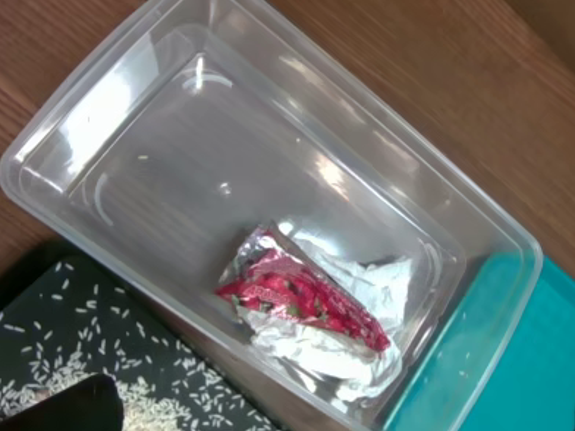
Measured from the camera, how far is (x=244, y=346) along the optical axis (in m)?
0.341

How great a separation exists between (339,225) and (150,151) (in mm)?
161

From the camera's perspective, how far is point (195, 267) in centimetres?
37.9

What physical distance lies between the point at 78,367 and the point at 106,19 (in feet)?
0.864

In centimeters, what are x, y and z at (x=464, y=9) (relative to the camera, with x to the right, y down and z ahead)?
(18.0, -21.0, 47.1)

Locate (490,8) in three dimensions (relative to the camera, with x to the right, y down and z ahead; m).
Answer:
(0.211, -0.216, 0.478)

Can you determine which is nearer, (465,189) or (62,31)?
(465,189)

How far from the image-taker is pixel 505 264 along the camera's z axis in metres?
0.429

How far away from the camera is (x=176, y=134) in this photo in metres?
0.389

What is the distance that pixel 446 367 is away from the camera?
0.410 meters

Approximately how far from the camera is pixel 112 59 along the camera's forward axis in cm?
29.6

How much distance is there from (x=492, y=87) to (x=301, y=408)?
1.176 ft

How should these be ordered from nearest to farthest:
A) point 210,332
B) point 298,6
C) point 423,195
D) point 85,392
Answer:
point 85,392 → point 210,332 → point 423,195 → point 298,6

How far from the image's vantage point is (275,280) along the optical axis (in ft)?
1.099

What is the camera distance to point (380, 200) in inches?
16.45

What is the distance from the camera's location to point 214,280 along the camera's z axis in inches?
14.99

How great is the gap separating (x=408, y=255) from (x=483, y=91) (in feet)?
0.626

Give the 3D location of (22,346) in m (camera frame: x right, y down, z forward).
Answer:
(-0.181, 0.091, 0.350)

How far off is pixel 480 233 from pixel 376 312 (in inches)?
4.26

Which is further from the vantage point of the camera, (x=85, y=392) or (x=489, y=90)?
(x=489, y=90)

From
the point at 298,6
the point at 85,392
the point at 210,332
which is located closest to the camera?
the point at 85,392

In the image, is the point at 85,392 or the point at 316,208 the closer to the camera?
the point at 85,392

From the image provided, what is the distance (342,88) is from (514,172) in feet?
0.765
